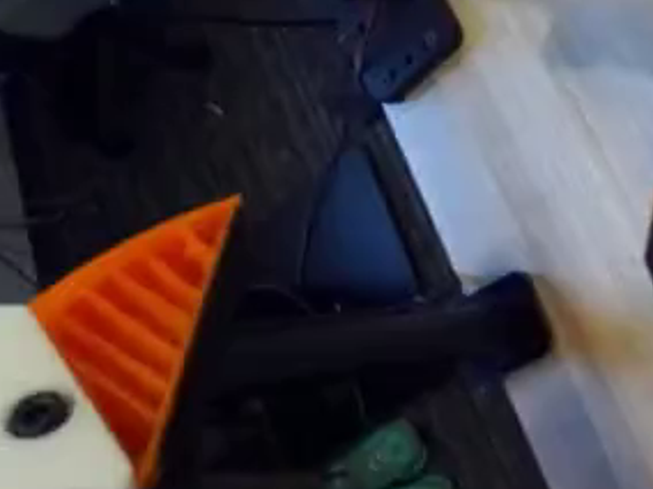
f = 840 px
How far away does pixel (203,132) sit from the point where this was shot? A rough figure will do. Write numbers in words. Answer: Two hundred six centimetres
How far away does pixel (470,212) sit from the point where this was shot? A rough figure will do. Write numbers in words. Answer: Forty-six centimetres
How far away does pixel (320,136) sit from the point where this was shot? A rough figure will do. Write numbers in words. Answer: One hundred seventy-seven centimetres
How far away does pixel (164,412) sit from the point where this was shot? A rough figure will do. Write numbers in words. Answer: Thirteen centimetres
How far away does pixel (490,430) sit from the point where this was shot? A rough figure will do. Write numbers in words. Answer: One hundred forty-eight centimetres
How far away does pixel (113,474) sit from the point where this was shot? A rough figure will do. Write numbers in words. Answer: Eleven centimetres
